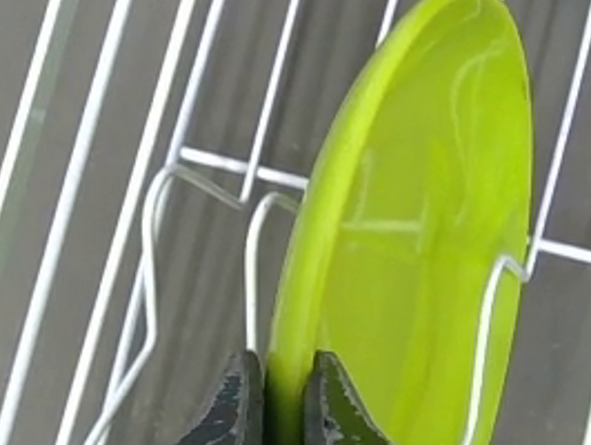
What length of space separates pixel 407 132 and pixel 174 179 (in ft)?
0.381

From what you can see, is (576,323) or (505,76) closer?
(505,76)

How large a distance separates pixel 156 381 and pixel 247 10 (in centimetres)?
12.3

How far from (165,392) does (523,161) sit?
0.132 meters

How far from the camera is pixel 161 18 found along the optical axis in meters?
0.287

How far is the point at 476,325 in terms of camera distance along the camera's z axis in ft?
0.738

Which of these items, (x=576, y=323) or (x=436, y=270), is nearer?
(x=436, y=270)

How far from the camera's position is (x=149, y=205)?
276 mm

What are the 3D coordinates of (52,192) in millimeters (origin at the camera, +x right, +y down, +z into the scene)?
(-78, -9, 281)

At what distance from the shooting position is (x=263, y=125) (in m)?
0.282

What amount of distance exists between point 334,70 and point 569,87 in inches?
3.00

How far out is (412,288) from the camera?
0.200 m

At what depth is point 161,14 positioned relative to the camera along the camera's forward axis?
0.287m

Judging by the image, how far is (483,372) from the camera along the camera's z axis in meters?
0.230

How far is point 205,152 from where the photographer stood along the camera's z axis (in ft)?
0.925

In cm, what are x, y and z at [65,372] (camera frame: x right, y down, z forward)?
(-7.3, 4.8, 27.6)

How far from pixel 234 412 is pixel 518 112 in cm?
12.9

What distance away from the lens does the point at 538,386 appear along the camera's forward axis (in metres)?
0.274

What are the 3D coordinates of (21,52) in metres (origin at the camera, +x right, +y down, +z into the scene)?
(-0.089, -0.055, 0.285)

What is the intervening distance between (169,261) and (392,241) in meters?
0.109
